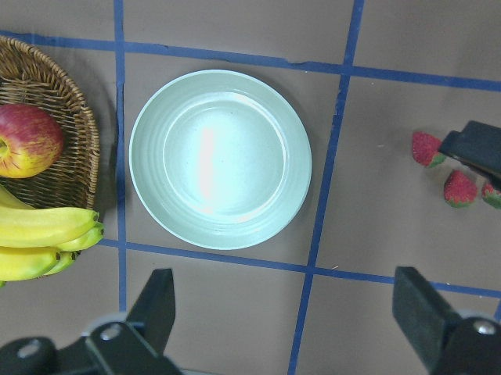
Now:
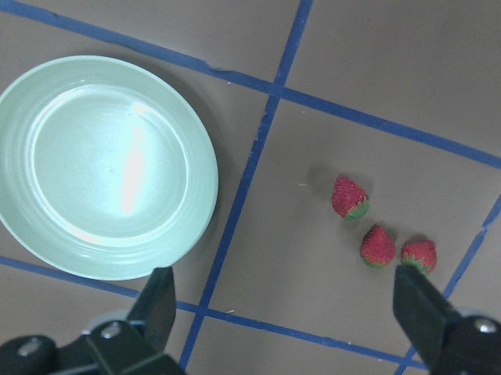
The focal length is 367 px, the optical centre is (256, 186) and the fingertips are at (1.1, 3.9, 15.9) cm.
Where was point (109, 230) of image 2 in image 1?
[227, 210]
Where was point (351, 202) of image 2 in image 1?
[433, 151]
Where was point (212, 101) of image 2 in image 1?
[295, 89]
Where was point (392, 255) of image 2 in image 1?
[475, 193]
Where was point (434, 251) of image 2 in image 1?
out of view
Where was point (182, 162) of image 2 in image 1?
[278, 144]
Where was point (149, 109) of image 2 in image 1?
[246, 106]
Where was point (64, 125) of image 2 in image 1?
[183, 131]
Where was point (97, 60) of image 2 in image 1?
[202, 74]
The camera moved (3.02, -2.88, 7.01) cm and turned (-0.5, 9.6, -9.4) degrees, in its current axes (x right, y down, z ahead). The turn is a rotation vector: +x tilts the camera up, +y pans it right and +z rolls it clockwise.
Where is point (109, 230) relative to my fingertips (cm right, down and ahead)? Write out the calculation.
In image 1: (227, 210)
Lens distortion: small
Corrected for the turn = (227, 210) rotated by (0.5, -9.6, 9.4) degrees = (161, 197)
Parallax in x = 161 - 109 = 52 px
Pixels from centre = 161 - 256 = -95 px
Depth = (focal length * move right - pixels from centre * move ahead) / parallax = (367 * 3.02 - (-95) * 7.01) / 52 = (1108.34 - (-665.95)) / 52 = 1774.29 / 52 = 34.1 cm
Right of the camera = (x - centre x) * depth / focal length = (109 - 256) * 34.1 / 367 = -13.7 cm
Down from the camera = (y - centre y) * depth / focal length = (230 - 186) * 34.1 / 367 = 4.1 cm
Offset = (right, down, depth) - fingertips = (-13.7, 4.1, 34.1) - (1.1, 3.9, 15.9) = (-14.8, 0.2, 18.2) cm
Between the fingers? no
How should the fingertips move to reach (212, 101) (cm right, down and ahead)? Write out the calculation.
In image 1: (295, 89)
Lens distortion: small
Corrected for the turn = (295, 89) rotated by (0.5, -9.6, 9.4) degrees = (249, 89)
Parallax in x = 249 - 212 = 37 px
Pixels from centre = 249 - 256 = -7 px
Depth = (focal length * move right - pixels from centre * move ahead) / parallax = (367 * 3.02 - (-7) * 7.01) / 37 = (1108.34 - (-49.07)) / 37 = 1157.41 / 37 = 31.3 cm
Right of the camera = (x - centre x) * depth / focal length = (212 - 256) * 31.3 / 367 = -3.8 cm
Down from the camera = (y - centre y) * depth / focal length = (101 - 186) * 31.3 / 367 = -7.2 cm
Offset = (right, down, depth) - fingertips = (-3.8, -7.2, 31.3) - (1.1, 3.9, 15.9) = (-4.9, -11.1, 15.4) cm
Between the fingers? no
